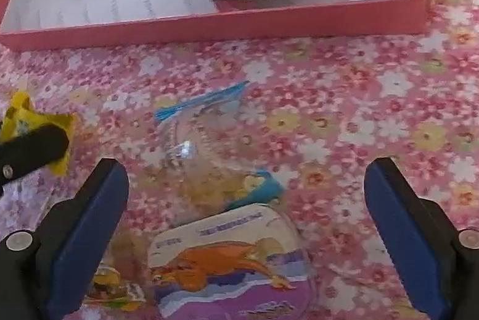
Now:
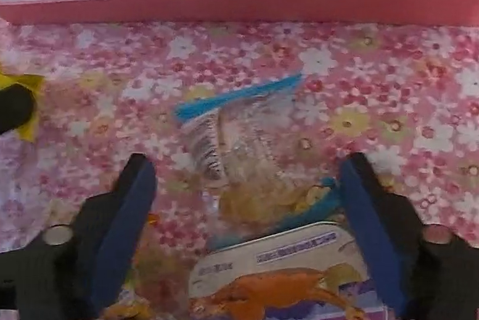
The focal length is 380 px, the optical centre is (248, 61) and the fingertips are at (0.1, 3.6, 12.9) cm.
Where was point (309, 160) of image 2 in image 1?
[248, 154]
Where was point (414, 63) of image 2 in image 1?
[340, 69]
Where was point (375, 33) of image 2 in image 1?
[307, 45]
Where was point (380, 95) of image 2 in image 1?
[309, 97]
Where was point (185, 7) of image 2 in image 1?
[151, 31]
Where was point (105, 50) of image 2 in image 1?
[90, 70]
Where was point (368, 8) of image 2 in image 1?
[296, 24]
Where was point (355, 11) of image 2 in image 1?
[285, 27]
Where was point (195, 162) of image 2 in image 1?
[160, 159]
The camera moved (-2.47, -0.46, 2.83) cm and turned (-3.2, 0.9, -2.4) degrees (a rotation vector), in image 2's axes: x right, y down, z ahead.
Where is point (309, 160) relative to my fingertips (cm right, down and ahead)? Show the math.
In image 1: (248, 154)
Lens distortion: small
With the camera's turn undone = (248, 154) rotated by (3.2, -0.9, 2.4) degrees = (239, 132)
Shift in x = 239 − 309 = -70 px
Pixels from centre = 239 − 248 = -9 px
Depth = (focal length × move right − pixels from centre × move ahead) ÷ shift = (380 × (-2.47) − (-9) × 2.83) ÷ (-70) = (-938.6 − (-25.47)) ÷ (-70) = -913.13 ÷ (-70) = 13.0 cm
Right of the camera = (x − centre x) × depth ÷ focal length = (309 − 248) × 13.0 ÷ 380 = 2.1 cm
Down from the camera = (y − centre y) × depth ÷ focal length = (160 − 61) × 13.0 ÷ 380 = 3.4 cm
Offset = (right, down, depth) − fingertips = (2.1, 3.4, 13.0) − (0.1, 3.6, 12.9) = (2.0, -0.2, 0.1) cm
Between the fingers? maybe
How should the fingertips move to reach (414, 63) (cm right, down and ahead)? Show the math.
In image 1: (340, 69)
Lens distortion: too large to triangulate
Depth by eye ≈ 13.1 cm
Right of the camera ≈ 6.1 cm
Down from the camera ≈ 0.1 cm
Offset = (right, down, depth) − fingertips = (6.1, 0.1, 13.1) − (0.1, 3.6, 12.9) = (6.0, -3.5, 0.2) cm
Between the fingers? no
